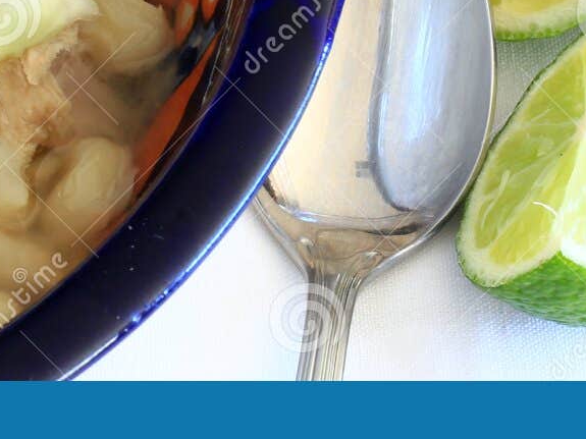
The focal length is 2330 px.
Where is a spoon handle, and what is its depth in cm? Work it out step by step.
Pixel: (327, 325)
Endpoints: (318, 380), (335, 272)
Size in pixels = sqrt((335 - 318)^2 + (380 - 272)^2) = 109 px
Physical size ≈ 1.5 cm
Distance = focal length * physical size / size in pixels = 2330 * 1.5 / 109 = 32.1 cm
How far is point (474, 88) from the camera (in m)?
0.329
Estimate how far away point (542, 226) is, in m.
0.305
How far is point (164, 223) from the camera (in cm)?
25.0
